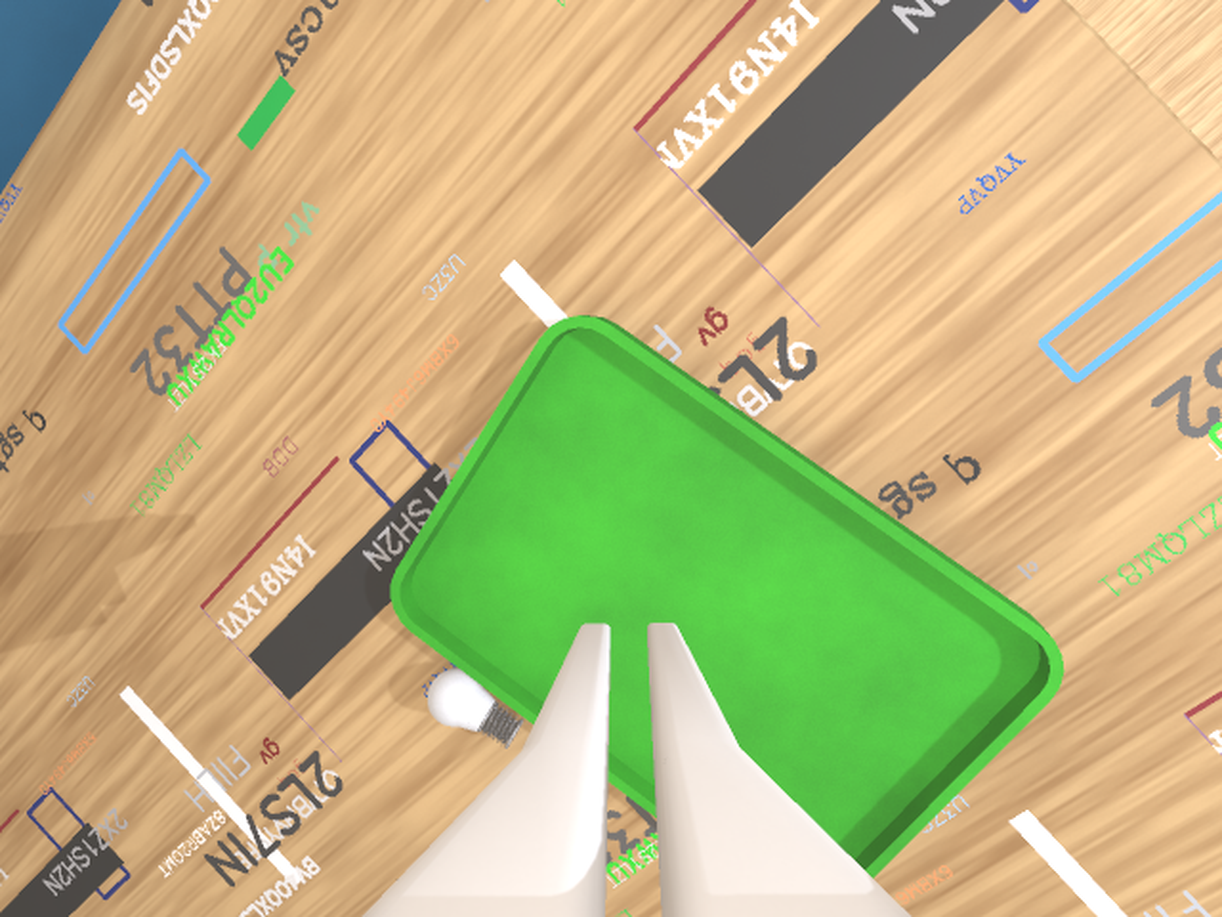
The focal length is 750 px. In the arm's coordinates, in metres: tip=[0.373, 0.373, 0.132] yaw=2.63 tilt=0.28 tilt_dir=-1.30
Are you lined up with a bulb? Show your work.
Bulb: at (470, 707)
Where the gripper would land: (705, 471)
Gap right in the picture ≈ -0.091 m
Gap up in the picture ≈ -0.095 m
Picture right, in the arm's axes = (cos(yaw), sin(yaw)) = (cos(2.63), sin(2.63)) = (-0.872, 0.490)
Picture up, in the arm's axes = (-sin(yaw), cos(yaw)) = (-0.490, -0.872)
Move = gap right × picture right + gap up × picture up = -0.091 × (-0.872, 0.490) + (-0.095) × (-0.490, -0.872) = (0.126, 0.038) m
Goal = tip + move = (0.373, 0.373) + (0.126, 0.038) = (0.499, 0.411) m
Distance to move = √(0.126² + 0.038²) = 0.132 m
Lined up (within 0.02 m)? 0.132 ≥ 0.02, so no
